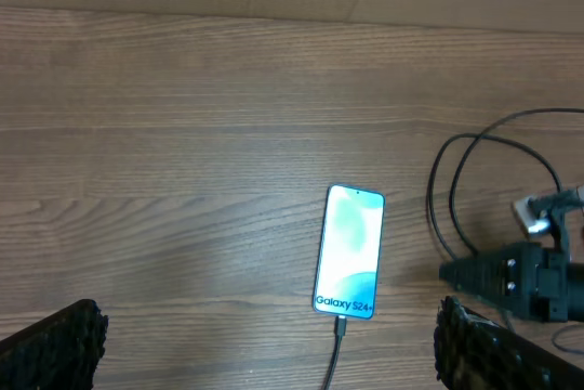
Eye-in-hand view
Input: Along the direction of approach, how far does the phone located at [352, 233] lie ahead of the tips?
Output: 30.5 cm along the approach axis.
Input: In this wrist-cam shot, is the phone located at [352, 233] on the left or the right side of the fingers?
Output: Easy: right.
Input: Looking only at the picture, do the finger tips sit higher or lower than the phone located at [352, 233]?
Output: The finger tips are lower in the picture.
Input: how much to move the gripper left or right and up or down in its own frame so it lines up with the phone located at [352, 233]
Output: Go 9.7 cm to the right and 16.5 cm down.
